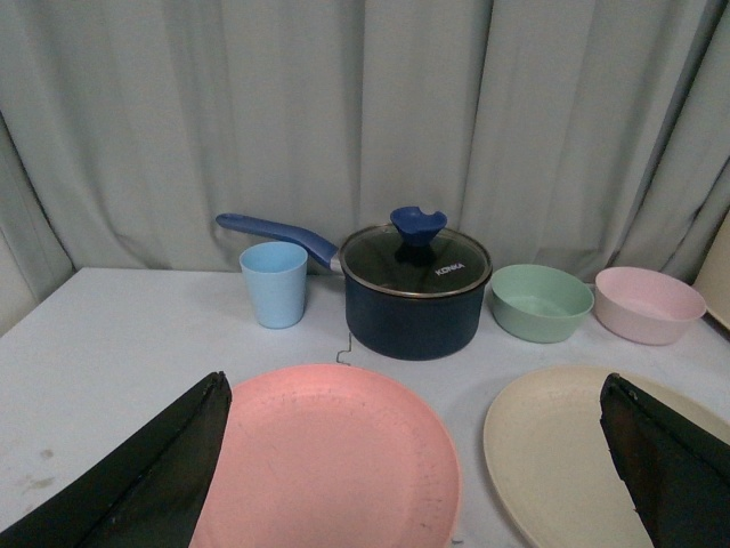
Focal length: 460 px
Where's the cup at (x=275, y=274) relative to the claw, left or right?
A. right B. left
B.
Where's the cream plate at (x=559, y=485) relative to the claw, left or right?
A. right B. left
A.
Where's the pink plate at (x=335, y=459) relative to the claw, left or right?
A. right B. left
B.
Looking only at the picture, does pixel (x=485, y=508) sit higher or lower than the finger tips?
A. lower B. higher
A.
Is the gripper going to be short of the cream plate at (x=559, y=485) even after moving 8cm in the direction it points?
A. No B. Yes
B.
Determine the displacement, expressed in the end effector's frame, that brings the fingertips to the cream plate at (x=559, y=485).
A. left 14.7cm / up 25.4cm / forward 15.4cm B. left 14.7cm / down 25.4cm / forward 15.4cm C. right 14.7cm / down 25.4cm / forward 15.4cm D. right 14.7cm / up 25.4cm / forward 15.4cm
C.
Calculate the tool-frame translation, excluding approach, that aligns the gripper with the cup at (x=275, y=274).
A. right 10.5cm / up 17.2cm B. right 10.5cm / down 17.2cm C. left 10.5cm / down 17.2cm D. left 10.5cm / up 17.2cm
C.
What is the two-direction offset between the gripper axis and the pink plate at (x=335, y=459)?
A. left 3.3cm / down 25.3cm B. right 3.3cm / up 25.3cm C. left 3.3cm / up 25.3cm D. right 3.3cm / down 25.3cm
A.
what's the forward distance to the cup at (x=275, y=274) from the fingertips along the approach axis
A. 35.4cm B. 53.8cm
A.
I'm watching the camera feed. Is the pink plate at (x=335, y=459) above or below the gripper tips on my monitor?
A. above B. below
B.
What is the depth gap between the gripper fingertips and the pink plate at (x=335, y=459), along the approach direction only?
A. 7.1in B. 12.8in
A.
